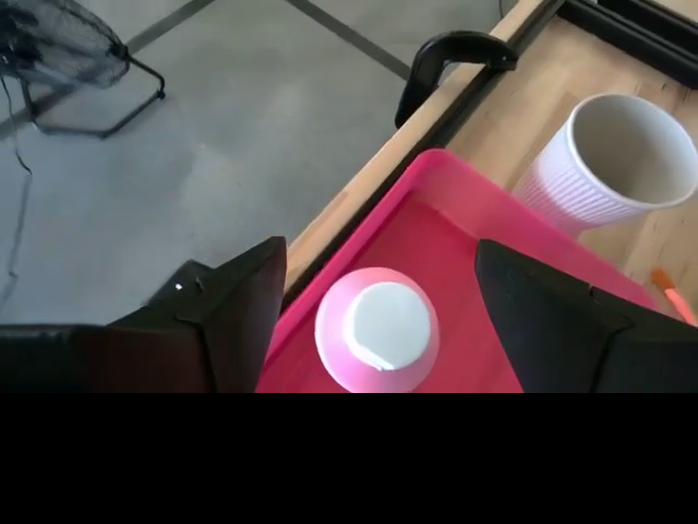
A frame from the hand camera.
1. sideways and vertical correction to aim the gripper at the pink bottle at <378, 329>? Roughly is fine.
1 millimeter to the left and 20 millimeters down
